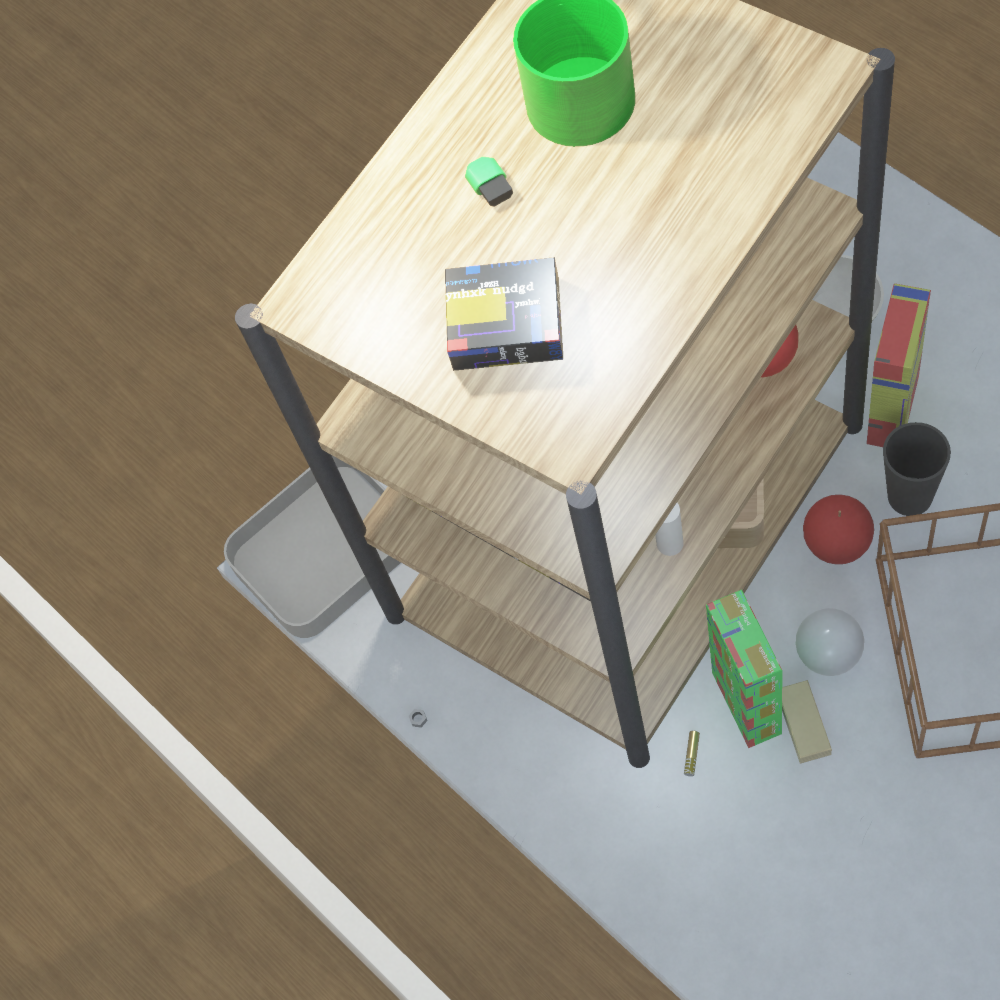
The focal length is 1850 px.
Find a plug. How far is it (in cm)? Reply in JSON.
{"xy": [488, 180], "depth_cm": 140.0}
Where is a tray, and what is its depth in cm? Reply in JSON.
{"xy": [304, 553], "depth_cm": 197.5}
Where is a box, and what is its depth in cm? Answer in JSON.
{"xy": [745, 668], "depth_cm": 166.3}
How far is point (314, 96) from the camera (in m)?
3.155
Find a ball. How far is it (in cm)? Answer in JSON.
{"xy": [830, 642], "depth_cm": 178.8}
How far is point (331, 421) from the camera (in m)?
1.572
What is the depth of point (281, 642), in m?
2.724
